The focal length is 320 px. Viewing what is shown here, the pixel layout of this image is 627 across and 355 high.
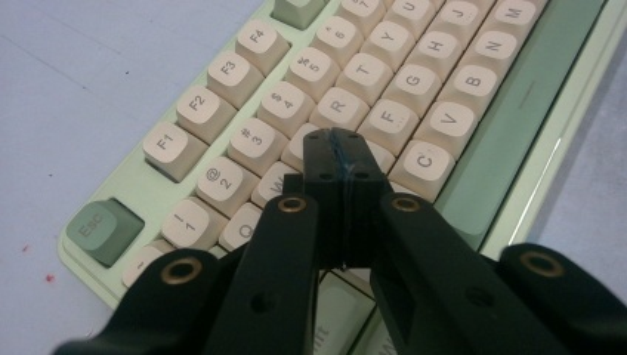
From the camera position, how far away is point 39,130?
186mm

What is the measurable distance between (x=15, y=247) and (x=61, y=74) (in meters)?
0.111

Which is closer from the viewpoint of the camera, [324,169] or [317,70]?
[324,169]

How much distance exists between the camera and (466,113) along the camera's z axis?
11.2cm

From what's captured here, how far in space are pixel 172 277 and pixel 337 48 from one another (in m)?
0.105

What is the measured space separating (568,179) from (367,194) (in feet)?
0.321

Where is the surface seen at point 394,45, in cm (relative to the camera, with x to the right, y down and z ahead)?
(3.2, -5.3, 12.8)

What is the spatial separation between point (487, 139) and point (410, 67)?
0.130 ft

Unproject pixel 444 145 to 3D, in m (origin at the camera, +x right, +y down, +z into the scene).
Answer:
(0.045, -0.011, 0.111)

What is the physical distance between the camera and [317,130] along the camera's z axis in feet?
0.387

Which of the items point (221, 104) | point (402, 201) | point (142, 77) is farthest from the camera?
point (142, 77)

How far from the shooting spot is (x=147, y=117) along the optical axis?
6.96 inches

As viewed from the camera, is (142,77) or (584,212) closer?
(584,212)

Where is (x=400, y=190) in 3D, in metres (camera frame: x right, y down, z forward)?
(0.029, 0.004, 0.108)

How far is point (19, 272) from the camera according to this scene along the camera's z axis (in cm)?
15.0

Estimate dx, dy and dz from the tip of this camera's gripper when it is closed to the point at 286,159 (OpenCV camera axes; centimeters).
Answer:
(-1.5, -0.2, 1.0)

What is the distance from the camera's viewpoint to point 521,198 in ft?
0.349

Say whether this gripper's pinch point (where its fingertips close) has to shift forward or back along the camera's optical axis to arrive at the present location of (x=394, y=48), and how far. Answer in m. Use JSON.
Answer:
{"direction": "forward", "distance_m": 0.020}

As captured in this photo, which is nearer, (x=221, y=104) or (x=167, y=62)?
(x=221, y=104)

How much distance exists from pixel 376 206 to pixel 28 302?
0.164m

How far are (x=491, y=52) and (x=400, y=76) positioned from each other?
0.117 feet

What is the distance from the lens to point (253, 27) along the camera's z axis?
134 mm

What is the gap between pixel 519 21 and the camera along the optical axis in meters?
0.124

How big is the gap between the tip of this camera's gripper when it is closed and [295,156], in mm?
14

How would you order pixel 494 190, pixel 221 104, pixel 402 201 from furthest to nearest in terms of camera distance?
pixel 221 104, pixel 494 190, pixel 402 201

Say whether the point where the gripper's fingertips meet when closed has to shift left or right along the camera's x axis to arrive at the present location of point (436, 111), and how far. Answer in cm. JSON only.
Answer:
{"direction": "right", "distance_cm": 3.9}

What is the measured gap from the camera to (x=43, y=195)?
167 mm
